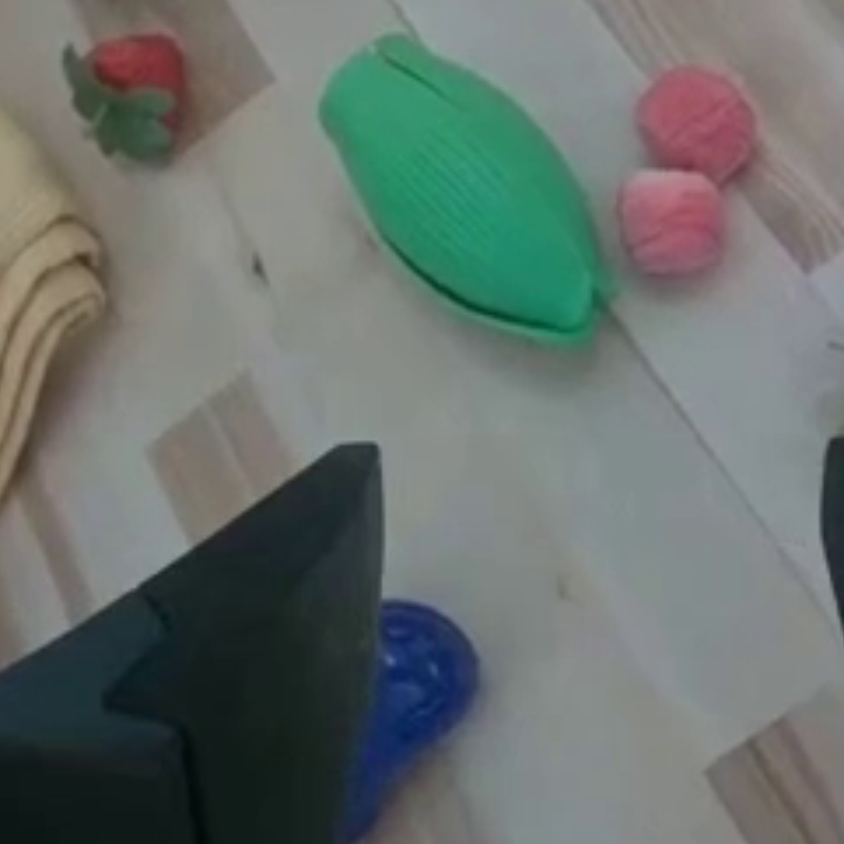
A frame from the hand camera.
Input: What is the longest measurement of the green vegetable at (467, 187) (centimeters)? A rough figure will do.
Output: 9 centimeters.
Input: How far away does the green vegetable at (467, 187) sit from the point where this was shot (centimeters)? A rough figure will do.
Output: 27 centimeters.
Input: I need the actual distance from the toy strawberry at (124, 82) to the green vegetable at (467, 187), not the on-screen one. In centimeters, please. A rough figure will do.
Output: 12 centimeters.
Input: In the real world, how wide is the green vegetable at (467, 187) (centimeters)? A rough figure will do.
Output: 5 centimeters.
